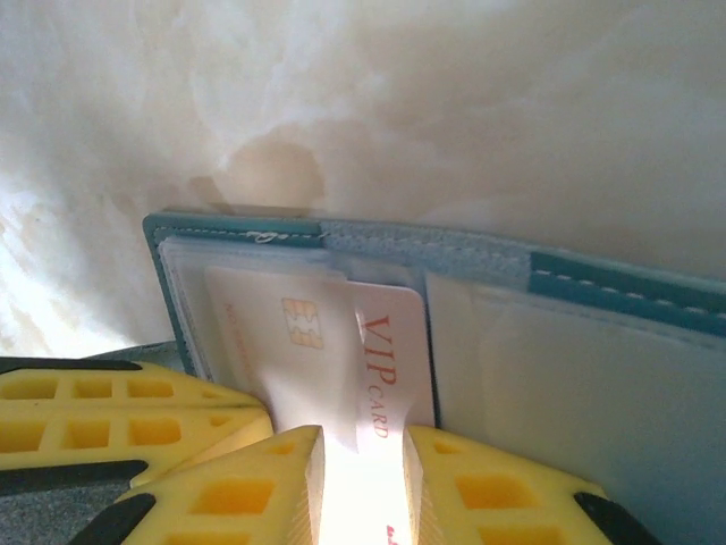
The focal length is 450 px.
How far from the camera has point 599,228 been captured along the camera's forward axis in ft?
0.211

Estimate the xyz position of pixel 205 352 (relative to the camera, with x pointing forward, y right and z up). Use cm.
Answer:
(11.9, -4.2, -2.0)

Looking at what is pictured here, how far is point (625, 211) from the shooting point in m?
0.062

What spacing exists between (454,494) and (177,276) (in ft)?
0.275

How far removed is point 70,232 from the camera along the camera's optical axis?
149mm

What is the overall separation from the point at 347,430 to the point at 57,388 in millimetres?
67

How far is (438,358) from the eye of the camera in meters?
0.082

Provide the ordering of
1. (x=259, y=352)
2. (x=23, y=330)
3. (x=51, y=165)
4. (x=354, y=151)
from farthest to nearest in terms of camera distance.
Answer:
(x=23, y=330)
(x=51, y=165)
(x=259, y=352)
(x=354, y=151)

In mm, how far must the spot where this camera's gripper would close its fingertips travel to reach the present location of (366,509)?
25

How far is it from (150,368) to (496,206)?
0.097 meters

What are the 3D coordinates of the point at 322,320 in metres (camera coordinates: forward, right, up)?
(0.091, -0.008, -0.009)

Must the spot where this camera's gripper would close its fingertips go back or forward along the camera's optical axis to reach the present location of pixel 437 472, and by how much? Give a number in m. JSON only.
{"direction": "back", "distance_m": 0.024}

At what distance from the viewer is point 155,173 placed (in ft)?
0.367

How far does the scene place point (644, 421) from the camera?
6.7cm

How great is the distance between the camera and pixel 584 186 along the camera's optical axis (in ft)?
0.207

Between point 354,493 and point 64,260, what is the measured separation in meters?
0.133

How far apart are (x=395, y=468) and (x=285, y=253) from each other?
5.2 cm

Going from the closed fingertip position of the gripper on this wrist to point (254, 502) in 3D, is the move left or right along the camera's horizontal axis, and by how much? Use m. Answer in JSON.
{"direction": "left", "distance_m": 0.018}

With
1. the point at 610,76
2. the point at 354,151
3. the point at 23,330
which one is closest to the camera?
the point at 610,76

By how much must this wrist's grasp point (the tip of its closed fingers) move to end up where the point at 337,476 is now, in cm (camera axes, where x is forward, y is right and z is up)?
(1.4, -0.7, -1.3)

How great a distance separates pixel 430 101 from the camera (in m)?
0.069

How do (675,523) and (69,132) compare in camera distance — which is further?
(69,132)

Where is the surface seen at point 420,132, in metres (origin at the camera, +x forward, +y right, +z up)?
(0.072, 0.009, 0.024)

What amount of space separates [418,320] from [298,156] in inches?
1.54

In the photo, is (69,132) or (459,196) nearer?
(459,196)

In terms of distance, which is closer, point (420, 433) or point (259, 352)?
point (420, 433)

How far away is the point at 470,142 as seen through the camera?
2.71 inches
